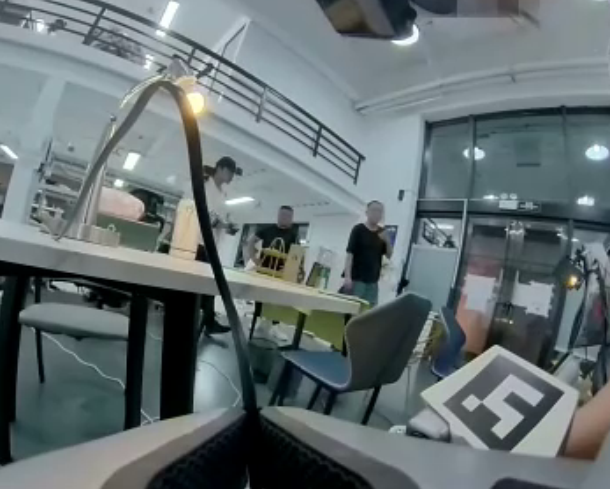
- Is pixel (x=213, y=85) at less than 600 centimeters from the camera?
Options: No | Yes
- Yes
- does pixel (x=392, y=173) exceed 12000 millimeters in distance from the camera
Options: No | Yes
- No
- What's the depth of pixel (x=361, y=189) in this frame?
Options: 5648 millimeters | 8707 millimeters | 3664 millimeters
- 5648 millimeters
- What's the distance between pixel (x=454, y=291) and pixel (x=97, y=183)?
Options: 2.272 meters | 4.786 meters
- 4.786 meters
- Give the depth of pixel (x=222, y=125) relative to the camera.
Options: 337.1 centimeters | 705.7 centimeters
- 337.1 centimeters
